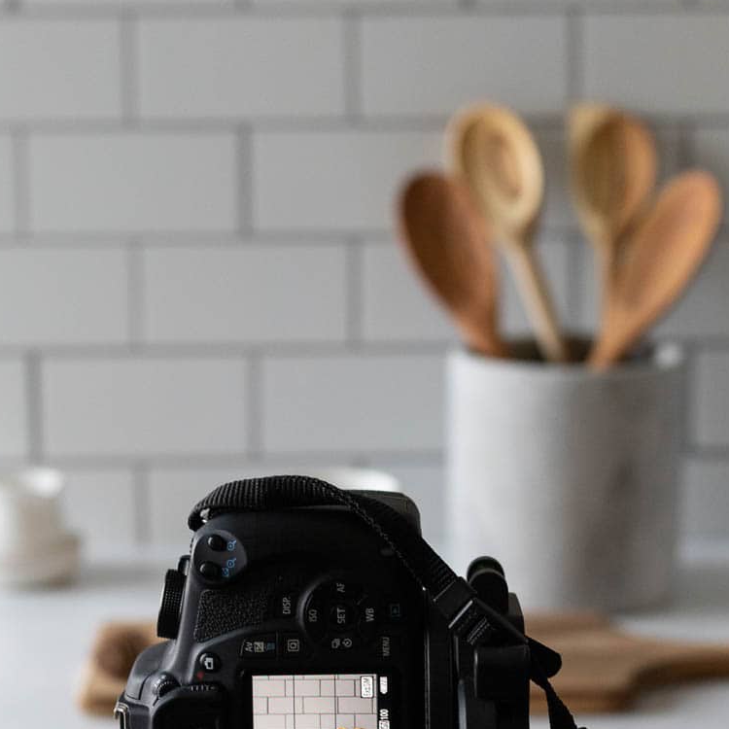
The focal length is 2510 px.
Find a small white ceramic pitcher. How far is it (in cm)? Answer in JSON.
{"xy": [13, 531], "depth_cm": 150.1}
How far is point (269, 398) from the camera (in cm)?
162.3
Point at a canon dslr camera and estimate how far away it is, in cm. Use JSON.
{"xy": [325, 697], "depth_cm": 89.9}
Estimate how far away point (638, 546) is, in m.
1.442
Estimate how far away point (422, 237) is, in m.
1.508
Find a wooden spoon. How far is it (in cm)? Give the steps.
Location: (508, 203)
Edges: (476, 104), (559, 363)
Size in the image = sqrt((559 - 476)**2 + (363 - 104)**2) = 272 px
True size ~ 16.6 cm
Depth = focal length * true size / size in the image = 2510 * 16.6 / 272 = 153.2 cm
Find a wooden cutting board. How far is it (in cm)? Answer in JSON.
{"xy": [571, 634], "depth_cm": 137.0}
